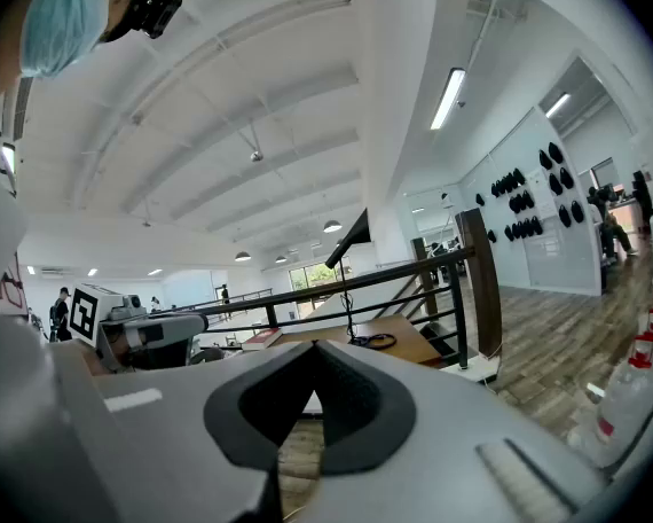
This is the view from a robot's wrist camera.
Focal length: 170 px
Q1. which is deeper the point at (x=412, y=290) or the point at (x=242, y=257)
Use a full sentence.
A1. In this photo, of the point at (x=412, y=290) and the point at (x=242, y=257), the more distant one is the point at (x=242, y=257).

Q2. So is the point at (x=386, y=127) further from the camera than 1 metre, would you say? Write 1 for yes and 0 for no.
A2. 1

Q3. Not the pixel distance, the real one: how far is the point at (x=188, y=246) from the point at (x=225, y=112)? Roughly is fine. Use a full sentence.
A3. The segment joining the point at (x=188, y=246) and the point at (x=225, y=112) has a length of 4.7 metres.

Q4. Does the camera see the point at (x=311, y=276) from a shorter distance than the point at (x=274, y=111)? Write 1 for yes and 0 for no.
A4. 0

